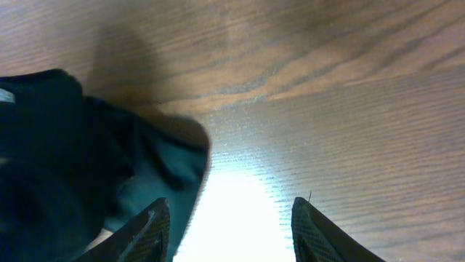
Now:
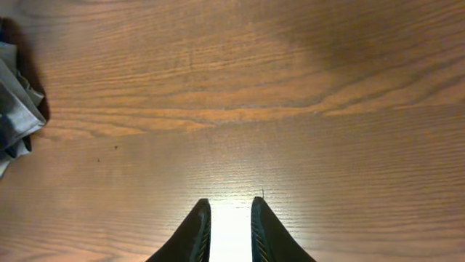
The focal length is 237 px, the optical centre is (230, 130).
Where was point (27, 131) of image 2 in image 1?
out of view
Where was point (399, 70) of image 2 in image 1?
[349, 38]
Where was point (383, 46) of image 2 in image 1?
[329, 9]
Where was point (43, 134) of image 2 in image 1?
out of view
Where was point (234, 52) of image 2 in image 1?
[158, 33]
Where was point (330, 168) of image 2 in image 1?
[278, 160]
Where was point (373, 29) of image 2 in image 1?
out of view
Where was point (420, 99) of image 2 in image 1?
[373, 71]
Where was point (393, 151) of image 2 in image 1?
[346, 136]
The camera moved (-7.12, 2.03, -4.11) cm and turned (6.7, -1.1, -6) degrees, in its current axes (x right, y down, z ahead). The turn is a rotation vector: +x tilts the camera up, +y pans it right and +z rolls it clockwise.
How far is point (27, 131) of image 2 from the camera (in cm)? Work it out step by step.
Same point in image 1: out of view, so can't triangulate
Depth by eye ≈ 37.7 cm
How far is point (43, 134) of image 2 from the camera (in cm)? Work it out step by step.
Same point in image 1: out of view, so can't triangulate
Depth by eye ≈ 39.6 cm
